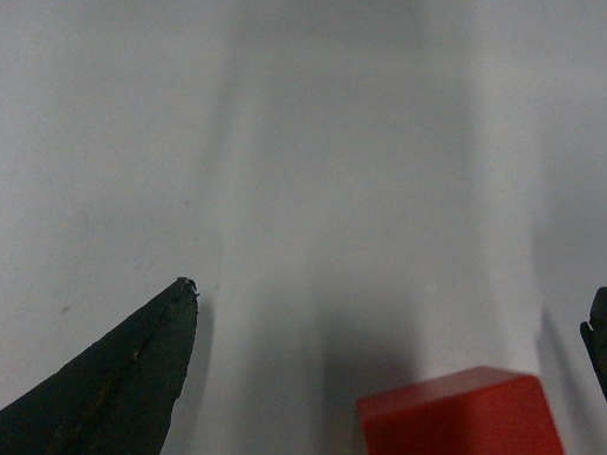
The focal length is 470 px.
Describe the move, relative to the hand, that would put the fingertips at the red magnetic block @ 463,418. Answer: right by 12 millimetres, then down by 6 millimetres, then back by 25 millimetres
